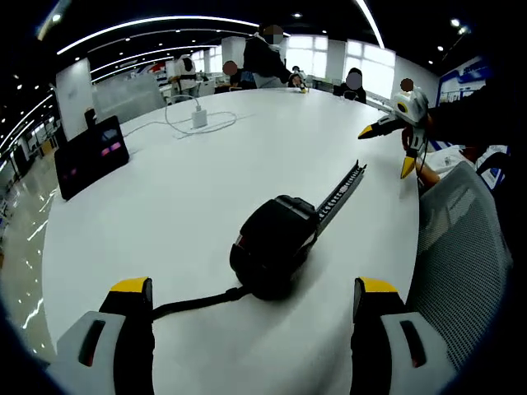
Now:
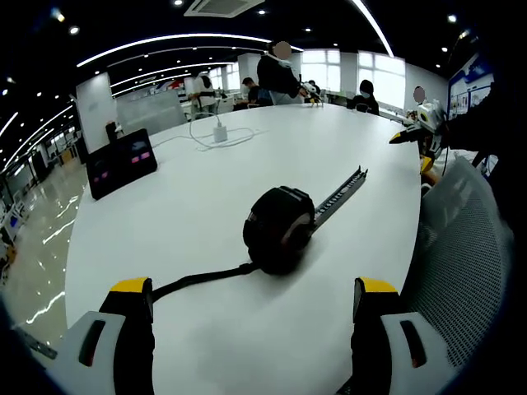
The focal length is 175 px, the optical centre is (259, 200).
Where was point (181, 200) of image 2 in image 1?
[154, 200]
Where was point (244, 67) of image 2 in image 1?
[228, 51]
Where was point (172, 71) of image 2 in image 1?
[153, 54]
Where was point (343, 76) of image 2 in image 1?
[330, 63]
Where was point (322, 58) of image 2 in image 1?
[309, 44]
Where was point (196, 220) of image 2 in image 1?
[171, 227]
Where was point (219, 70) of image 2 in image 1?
[202, 53]
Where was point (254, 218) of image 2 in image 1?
[245, 242]
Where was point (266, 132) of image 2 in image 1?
[250, 116]
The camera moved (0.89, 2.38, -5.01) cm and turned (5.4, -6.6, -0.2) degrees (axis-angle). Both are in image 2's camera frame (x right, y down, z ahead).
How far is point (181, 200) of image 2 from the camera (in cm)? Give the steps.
Same point in image 1: (154, 200)
Lens distortion: too large to triangulate
Estimated depth: about 31.8 cm
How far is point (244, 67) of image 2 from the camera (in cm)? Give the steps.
Same point in image 1: (228, 51)
Lens distortion: too large to triangulate
Estimated depth: about 483.8 cm
